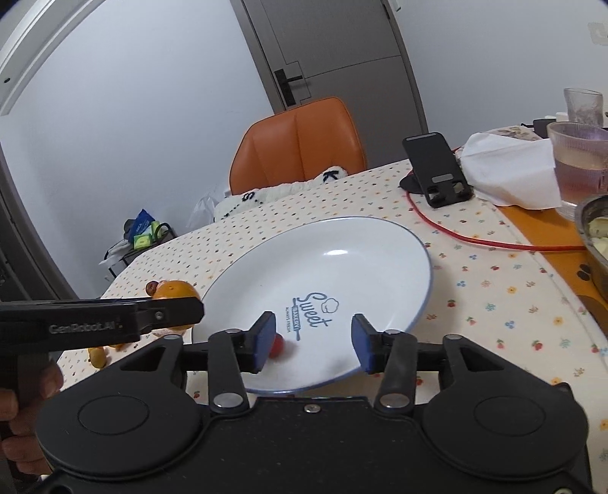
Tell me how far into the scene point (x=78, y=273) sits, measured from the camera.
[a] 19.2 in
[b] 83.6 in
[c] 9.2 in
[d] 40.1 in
b
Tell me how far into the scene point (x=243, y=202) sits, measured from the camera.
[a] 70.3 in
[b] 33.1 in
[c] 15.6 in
b
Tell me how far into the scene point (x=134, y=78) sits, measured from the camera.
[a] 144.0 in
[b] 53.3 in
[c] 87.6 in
b
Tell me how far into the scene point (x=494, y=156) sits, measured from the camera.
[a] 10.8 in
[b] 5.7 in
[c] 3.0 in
a
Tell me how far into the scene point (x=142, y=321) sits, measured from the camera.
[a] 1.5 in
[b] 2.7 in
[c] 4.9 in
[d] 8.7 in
c
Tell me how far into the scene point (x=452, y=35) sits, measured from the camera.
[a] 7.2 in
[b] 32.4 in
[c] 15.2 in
b
